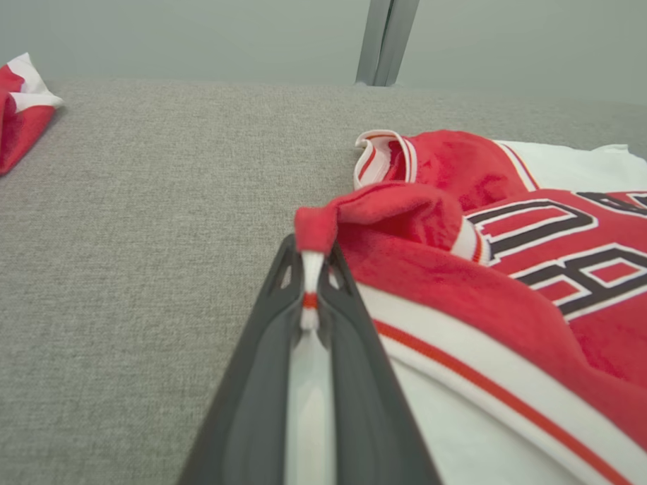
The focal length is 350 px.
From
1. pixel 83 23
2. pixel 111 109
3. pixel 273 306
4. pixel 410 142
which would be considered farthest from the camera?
pixel 83 23

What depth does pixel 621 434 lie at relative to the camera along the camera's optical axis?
9.7 cm

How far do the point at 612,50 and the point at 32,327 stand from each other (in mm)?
880

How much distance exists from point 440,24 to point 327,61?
18.7cm

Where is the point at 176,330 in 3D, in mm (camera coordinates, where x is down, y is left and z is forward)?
(34, 57, 132)

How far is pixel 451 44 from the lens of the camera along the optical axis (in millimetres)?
567

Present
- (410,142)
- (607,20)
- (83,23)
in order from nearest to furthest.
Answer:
(410,142), (83,23), (607,20)

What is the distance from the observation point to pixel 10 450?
10.0cm

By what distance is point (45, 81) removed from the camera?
0.859ft

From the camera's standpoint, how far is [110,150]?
0.642 feet

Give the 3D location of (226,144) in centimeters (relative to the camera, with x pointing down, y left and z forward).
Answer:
(-6.3, 6.2, 21.2)

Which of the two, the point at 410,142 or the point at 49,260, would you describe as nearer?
the point at 49,260

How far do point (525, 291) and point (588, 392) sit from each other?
0.103ft

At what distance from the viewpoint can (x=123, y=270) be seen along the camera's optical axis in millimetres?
144

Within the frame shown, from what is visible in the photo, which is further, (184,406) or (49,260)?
(49,260)

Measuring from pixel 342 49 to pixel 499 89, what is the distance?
31.2cm

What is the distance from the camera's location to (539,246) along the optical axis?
148 mm

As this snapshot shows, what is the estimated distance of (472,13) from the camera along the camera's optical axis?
0.535 metres

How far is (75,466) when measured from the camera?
10.1 cm

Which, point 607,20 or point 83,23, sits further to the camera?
point 607,20

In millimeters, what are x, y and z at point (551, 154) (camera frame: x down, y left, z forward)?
(-59, -151, 233)

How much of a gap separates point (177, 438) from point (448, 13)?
64.7cm

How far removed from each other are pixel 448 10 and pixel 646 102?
50.5 centimetres
